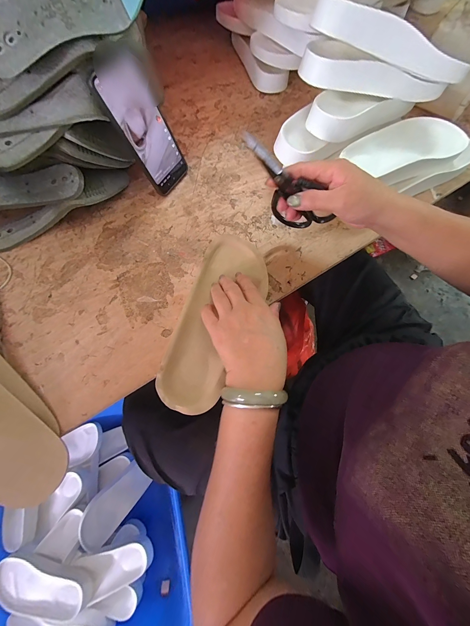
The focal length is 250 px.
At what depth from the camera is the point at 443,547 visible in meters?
0.141

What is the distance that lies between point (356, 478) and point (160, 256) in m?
0.366

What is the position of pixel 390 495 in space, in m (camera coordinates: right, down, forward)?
(0.106, 0.124, 0.168)

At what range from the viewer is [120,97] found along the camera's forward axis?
31.9cm

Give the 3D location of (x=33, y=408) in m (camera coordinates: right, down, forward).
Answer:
(-0.258, 0.122, 0.316)

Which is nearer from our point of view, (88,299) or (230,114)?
(88,299)

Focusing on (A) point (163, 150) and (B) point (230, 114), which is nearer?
(A) point (163, 150)

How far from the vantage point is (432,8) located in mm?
620

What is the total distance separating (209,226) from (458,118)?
54.2 centimetres

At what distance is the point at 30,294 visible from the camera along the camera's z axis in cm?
37.0

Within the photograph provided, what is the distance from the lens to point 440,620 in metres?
0.126

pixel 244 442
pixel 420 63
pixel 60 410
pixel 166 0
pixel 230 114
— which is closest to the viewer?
pixel 244 442

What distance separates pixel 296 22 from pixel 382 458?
61.8 centimetres

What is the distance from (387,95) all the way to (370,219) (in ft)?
0.873

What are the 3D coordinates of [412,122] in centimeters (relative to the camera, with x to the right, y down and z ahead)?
(30.0, -32.2, 41.8)

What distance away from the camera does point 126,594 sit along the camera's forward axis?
23.34 inches

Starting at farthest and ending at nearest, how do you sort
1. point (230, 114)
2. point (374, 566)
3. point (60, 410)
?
point (230, 114) > point (60, 410) > point (374, 566)

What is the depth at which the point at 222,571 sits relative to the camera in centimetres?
21.9

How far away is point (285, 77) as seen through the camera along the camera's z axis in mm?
494

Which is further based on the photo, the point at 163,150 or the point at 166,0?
the point at 166,0

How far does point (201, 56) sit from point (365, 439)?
0.782 metres

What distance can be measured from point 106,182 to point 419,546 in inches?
21.47

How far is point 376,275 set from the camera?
565 millimetres
